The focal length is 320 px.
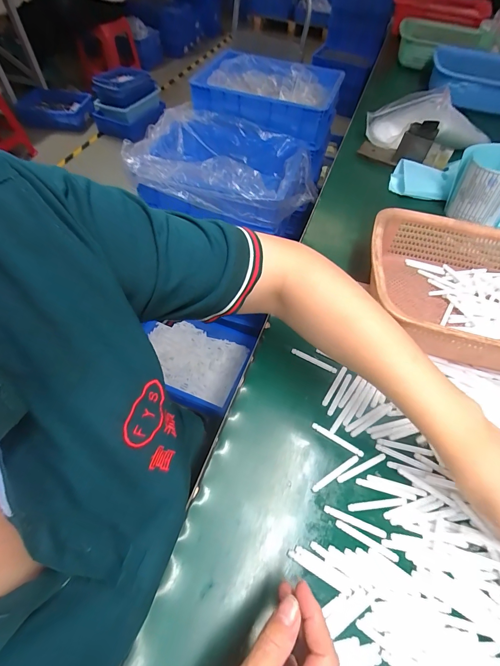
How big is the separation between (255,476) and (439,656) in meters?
0.191

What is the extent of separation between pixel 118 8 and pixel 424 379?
7.636 ft

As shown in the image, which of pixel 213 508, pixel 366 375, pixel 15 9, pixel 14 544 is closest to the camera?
pixel 14 544

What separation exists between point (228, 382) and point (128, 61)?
2006 millimetres

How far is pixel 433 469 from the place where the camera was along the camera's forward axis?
32.9cm

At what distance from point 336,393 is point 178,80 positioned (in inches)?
104.60

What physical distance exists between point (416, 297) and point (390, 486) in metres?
0.262

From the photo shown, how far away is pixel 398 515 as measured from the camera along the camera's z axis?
304 millimetres

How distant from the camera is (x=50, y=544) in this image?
0.168m

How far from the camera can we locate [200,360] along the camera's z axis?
113.5cm

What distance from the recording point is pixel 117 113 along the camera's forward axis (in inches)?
70.49

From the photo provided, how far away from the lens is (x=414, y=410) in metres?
0.254

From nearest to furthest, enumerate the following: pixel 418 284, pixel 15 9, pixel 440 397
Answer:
1. pixel 440 397
2. pixel 418 284
3. pixel 15 9

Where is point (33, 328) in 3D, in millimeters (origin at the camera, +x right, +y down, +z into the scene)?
(-119, -3, 177)

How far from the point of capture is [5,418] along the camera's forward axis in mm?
142

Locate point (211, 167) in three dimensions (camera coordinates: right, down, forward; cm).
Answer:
(-8.8, -38.2, 74.3)

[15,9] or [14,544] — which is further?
[15,9]

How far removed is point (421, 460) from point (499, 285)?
0.983ft

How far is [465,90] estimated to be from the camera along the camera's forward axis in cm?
76.4

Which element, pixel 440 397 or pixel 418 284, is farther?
pixel 418 284

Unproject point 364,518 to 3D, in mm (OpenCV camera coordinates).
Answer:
(107, 174, 301)

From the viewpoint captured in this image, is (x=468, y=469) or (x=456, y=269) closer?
(x=468, y=469)

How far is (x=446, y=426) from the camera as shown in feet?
0.803
